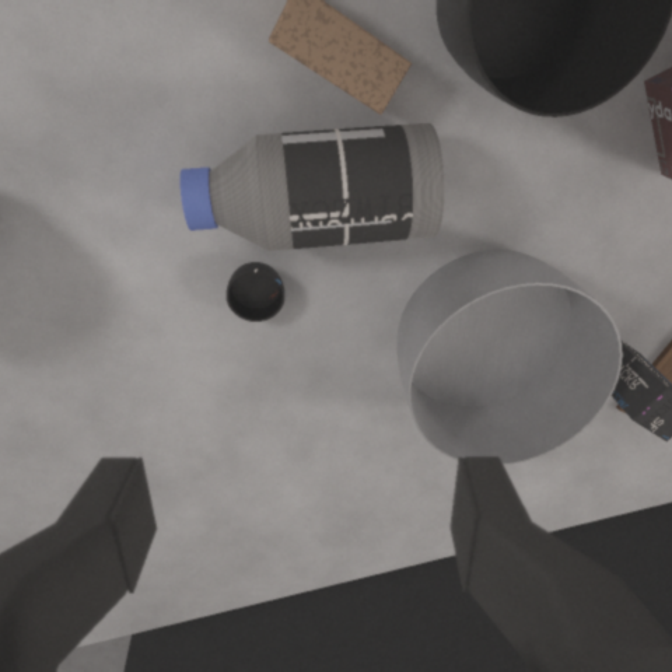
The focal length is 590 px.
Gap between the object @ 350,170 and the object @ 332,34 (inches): 0.2 in
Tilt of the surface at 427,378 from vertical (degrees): 90°
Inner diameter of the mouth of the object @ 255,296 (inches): 1.2 in
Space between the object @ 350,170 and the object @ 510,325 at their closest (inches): 1.3 in
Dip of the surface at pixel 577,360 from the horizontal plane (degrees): 84°
